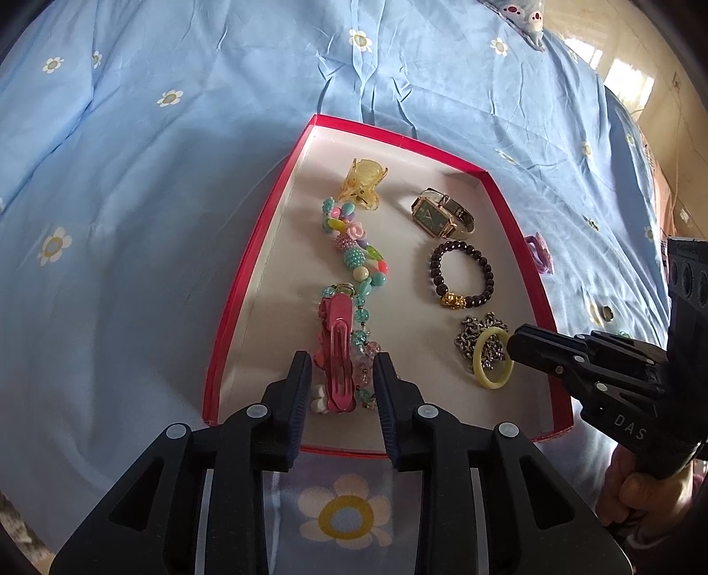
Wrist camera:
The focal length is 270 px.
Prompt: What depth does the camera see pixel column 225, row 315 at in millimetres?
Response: 111 mm.

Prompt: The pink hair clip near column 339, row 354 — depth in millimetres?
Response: 126 mm.

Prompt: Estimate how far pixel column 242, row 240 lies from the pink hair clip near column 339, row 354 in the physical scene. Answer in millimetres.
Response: 101 mm.

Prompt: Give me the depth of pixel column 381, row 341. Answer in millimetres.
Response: 151 mm.

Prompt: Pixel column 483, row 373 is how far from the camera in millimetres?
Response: 146 mm.

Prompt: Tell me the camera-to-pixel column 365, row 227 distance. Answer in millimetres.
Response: 199 mm.

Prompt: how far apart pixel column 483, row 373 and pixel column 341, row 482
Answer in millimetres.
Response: 104 mm.

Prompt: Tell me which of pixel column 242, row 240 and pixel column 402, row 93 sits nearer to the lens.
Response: Pixel column 242, row 240.

